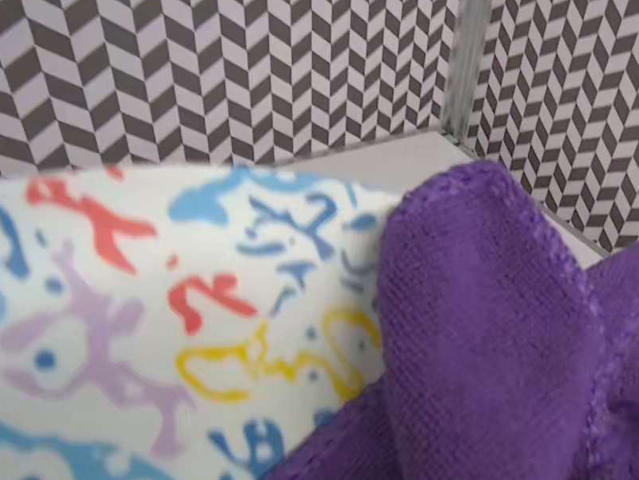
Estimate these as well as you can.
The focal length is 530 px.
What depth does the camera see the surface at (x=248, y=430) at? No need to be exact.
9 centimeters.
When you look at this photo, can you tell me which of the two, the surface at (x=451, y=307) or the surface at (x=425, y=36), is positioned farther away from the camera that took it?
The surface at (x=425, y=36).
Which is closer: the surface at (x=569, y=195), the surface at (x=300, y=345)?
The surface at (x=300, y=345).
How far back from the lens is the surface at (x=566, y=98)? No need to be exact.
63 centimeters.
